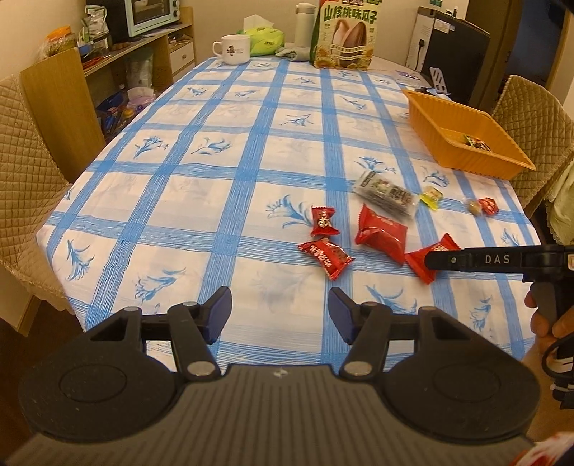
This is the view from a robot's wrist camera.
Need to know if the large seed bag at (x=346, y=34) is further from the camera than the green tissue pack at (x=263, y=41). (yes/no)
No.
how far away is the surface at (x=193, y=180) from the white mug at (x=233, y=50)
In centimetres, please. Roughly is fine. Answer in a sentence.
From the white mug at (x=233, y=50) to the surface at (x=193, y=180) it is 53 cm.
Let me know the depth of the surface at (x=282, y=423). In centimetres, please. Roughly is fine. Answer in a sentence.
The range from the camera to the surface at (x=282, y=423) is 4 cm.
How far does the camera sit from the white mug at (x=233, y=50)? In centimetres, please. Roughly is fine. Answer in a sentence.
The distance from the camera to the white mug at (x=233, y=50) is 63 cm.
